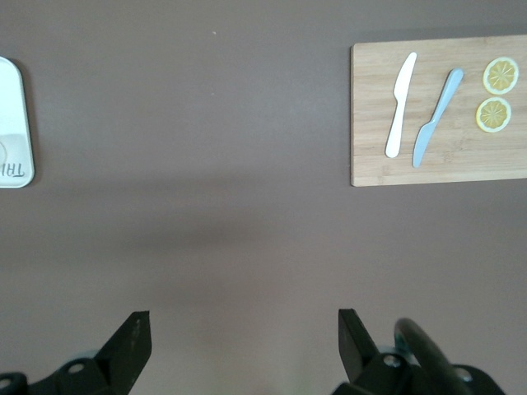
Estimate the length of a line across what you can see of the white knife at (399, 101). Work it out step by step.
Real size ≈ 16.9 cm
Endpoints: (389, 157), (408, 55)
Apparent size = √((408 - 389)² + (157 - 55)²) = 104 px
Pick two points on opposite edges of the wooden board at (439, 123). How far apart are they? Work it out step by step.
Real size ≈ 23.7 cm
Endpoints: (436, 39), (442, 181)
Apparent size = √((442 - 436)² + (181 - 39)²) = 142 px
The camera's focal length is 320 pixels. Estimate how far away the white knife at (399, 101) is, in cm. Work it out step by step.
Depth = focal length · real size / apparent size = 320 · 16.9 / 104 = 52.0 cm
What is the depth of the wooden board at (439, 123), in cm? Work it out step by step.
Depth = focal length · real size / apparent size = 320 · 23.7 / 142 = 53.4 cm
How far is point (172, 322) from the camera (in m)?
0.624
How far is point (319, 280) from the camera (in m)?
0.610
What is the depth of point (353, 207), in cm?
58.4
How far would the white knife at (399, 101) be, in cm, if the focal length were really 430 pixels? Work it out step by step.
Depth = focal length · real size / apparent size = 430 · 16.9 / 104 = 69.9 cm
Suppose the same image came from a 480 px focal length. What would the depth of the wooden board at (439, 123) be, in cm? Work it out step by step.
Depth = focal length · real size / apparent size = 480 · 23.7 / 142 = 80.1 cm
